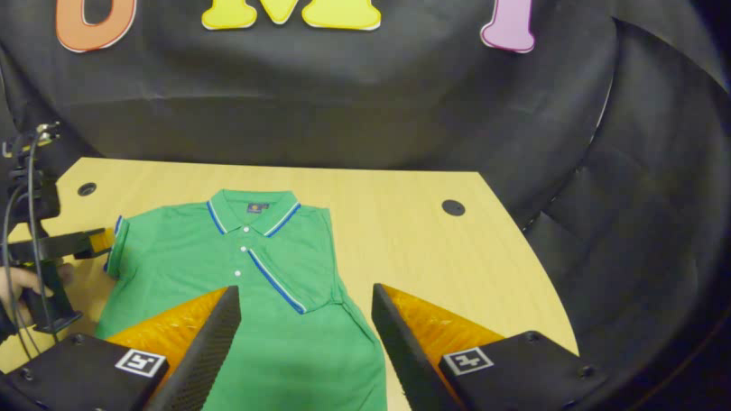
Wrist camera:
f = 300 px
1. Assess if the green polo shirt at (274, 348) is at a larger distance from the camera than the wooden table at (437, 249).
No
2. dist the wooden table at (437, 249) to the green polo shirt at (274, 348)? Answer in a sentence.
Measured point to point, the wooden table at (437, 249) and the green polo shirt at (274, 348) are 33.2 cm apart.
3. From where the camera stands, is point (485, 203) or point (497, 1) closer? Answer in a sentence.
Of the two, point (485, 203) and point (497, 1), the one nearest the camera is point (497, 1).
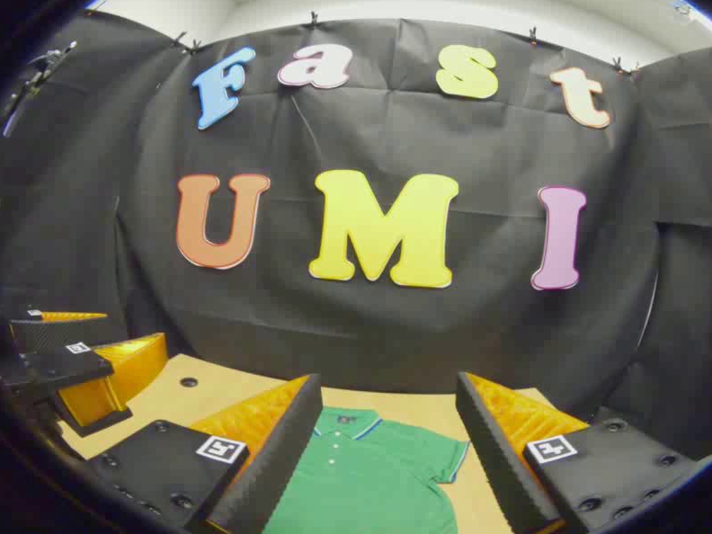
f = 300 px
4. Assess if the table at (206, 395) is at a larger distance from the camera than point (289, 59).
No
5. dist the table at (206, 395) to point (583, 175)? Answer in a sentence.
Measured point to point, the table at (206, 395) and point (583, 175) are 127.0 cm apart.
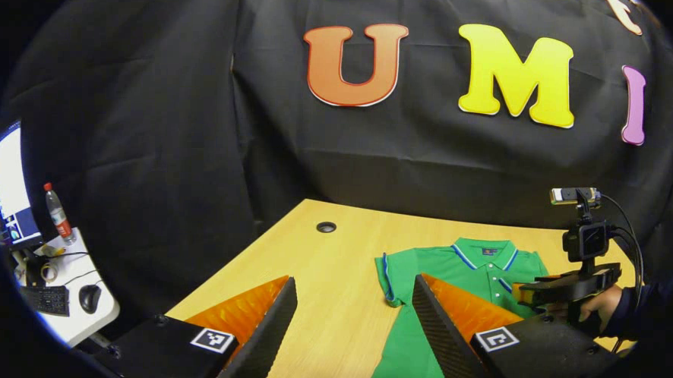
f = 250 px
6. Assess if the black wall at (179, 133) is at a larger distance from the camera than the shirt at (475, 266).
Yes
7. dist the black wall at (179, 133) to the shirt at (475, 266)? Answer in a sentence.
Measured point to point, the black wall at (179, 133) and the shirt at (475, 266) are 83.8 cm apart.
